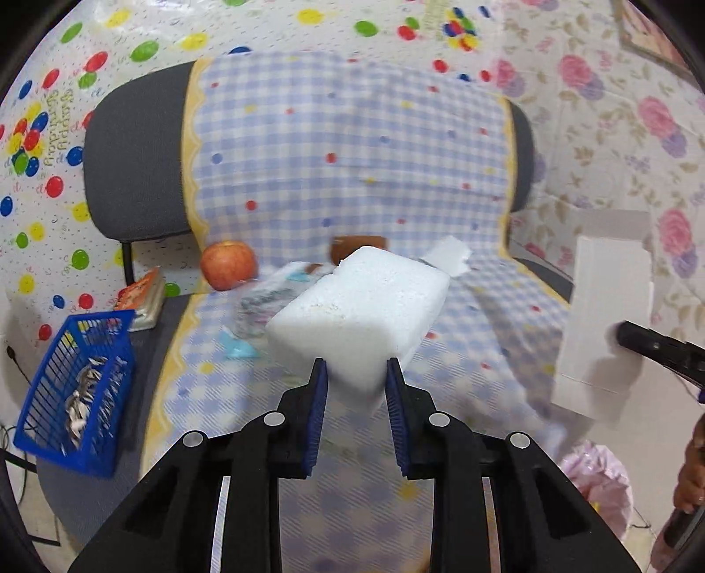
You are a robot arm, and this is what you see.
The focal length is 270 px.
(1) If I'm looking through this camera, how far away is the spot at pixel [494, 412] in cm?
Solution: 19.6 cm
(2) Is the spot at pixel [517, 93] nearer to the point the photo was taken from than the white foam block at [361, 304]? Reply YES or NO.
Solution: NO
(3) Looking at this photo, what's the depth of the spot at pixel [402, 258] in cm?
Solution: 18.0 cm
(4) So how far away from us is the spot at pixel [340, 430] in this picture in cm?
Solution: 18.5 cm
(5) Depth reading at the spot at pixel [465, 318] in cm?
Solution: 31.0 cm
(6) How much distance separates the camera from the spot at pixel [309, 406] in cm?
Solution: 8.9 cm
(7) Length of the straight line joining the spot at pixel [309, 406] and the white foam block at [361, 304] in cm?
Solution: 6.6 cm
